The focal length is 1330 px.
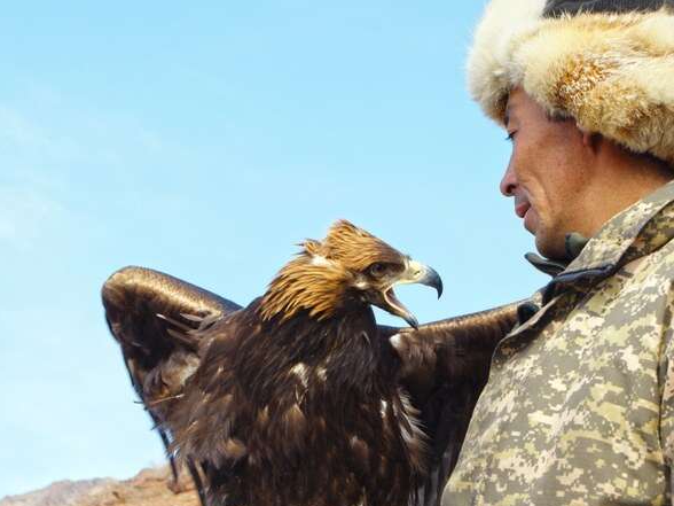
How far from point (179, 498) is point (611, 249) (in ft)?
38.9

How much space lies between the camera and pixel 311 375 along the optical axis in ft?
16.8

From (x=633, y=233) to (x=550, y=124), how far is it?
41 cm

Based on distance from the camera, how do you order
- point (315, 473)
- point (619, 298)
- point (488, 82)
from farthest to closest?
1. point (315, 473)
2. point (488, 82)
3. point (619, 298)

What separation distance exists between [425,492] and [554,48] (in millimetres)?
3131

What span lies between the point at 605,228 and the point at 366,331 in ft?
9.15

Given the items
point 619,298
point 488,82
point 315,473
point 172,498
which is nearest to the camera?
point 619,298

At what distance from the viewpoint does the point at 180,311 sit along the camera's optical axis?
226 inches

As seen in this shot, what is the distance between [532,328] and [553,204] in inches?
12.0

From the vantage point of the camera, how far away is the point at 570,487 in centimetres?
229

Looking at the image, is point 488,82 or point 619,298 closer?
point 619,298

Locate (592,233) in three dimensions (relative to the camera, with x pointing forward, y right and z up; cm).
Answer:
(275, 52, 4)

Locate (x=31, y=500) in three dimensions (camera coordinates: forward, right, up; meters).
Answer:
(26.38, -6.08, -4.93)

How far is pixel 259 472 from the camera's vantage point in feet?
16.7

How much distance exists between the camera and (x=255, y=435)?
5069mm

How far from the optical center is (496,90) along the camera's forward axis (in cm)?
306

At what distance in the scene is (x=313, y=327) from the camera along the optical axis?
17.0 ft

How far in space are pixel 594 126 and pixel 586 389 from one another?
596mm

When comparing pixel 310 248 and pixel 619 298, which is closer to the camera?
pixel 619 298

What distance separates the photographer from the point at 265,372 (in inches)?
202

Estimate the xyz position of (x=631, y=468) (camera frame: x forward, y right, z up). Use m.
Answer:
(2.26, 0.50, -0.37)

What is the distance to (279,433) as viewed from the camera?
5.06 m

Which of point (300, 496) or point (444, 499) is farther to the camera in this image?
point (300, 496)
